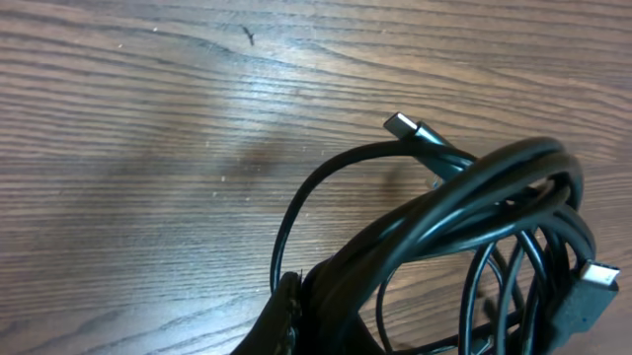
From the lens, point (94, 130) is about 16.8 centimetres away.
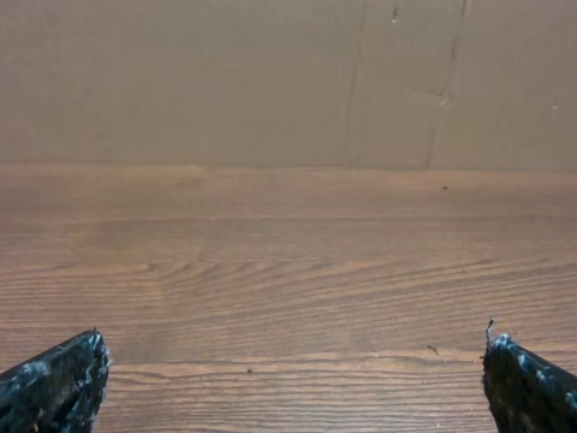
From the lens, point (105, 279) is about 37.2 centimetres away.
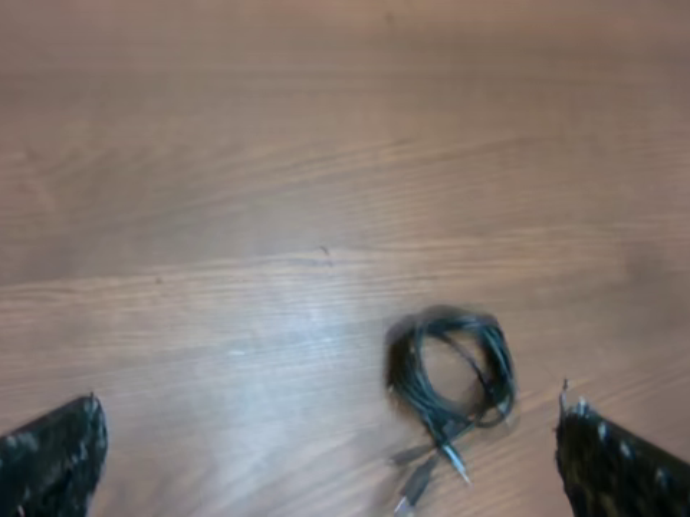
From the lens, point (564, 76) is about 62.6 centimetres away.
